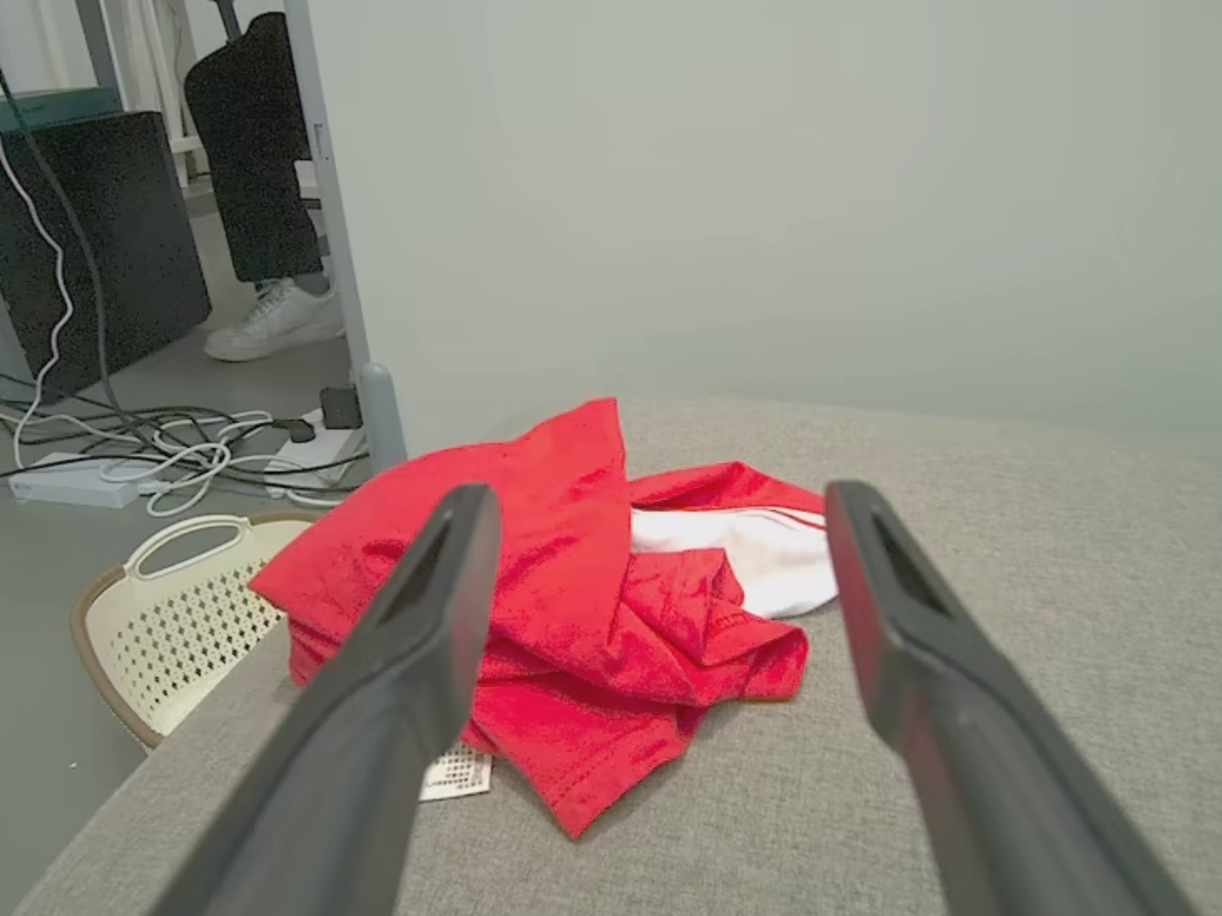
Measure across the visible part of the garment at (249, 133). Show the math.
Real size ~ 46.5 cm
Opposite edges: (232, 40), (277, 278)
Size in the image = sqrt((277 - 232)**2 + (278 - 40)**2) = 242 px
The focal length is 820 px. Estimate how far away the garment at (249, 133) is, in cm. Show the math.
Distance = focal length * real size / size in the image = 820 * 46.5 / 242 = 157.6 cm
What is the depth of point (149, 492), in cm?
121.5
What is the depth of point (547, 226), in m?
0.840
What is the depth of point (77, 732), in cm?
80.9
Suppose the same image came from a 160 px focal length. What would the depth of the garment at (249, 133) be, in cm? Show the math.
Distance = focal length * real size / size in the image = 160 * 46.5 / 242 = 30.7 cm
